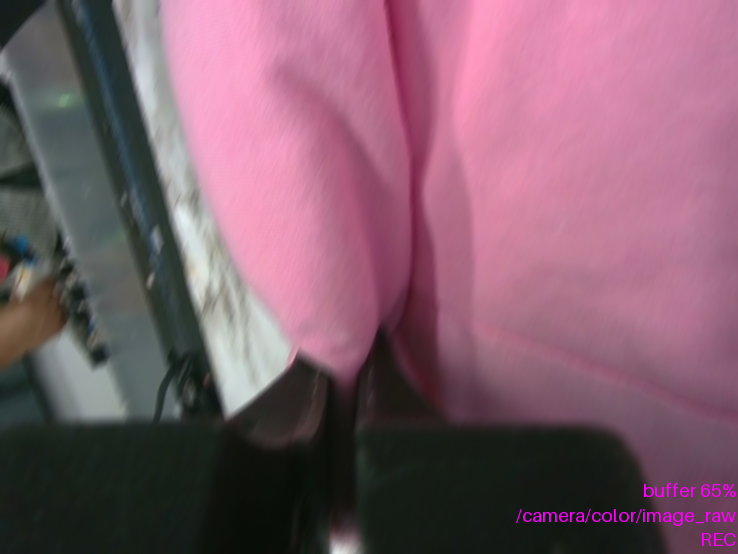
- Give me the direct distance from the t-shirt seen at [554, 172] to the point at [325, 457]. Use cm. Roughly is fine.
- Approx. 8cm.
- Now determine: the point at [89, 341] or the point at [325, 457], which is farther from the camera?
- The point at [89, 341].
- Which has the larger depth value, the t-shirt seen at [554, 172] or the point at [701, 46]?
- The t-shirt seen at [554, 172].
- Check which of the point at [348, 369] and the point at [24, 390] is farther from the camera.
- The point at [24, 390].
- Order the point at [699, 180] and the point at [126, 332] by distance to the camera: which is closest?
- The point at [699, 180].
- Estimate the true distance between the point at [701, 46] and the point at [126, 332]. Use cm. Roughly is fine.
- Approx. 62cm.
